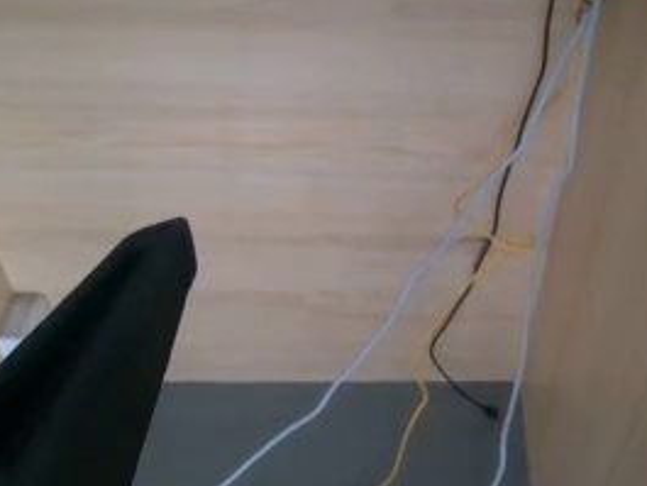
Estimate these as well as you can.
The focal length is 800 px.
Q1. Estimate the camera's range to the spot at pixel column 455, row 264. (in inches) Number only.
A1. 43

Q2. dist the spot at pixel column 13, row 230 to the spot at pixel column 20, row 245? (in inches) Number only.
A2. 1

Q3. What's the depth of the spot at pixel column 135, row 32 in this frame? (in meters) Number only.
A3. 0.91

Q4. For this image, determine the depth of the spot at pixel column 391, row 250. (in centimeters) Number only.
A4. 109

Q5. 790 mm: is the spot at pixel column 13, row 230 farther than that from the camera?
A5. Yep.

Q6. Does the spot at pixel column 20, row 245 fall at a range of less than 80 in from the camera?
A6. Yep.

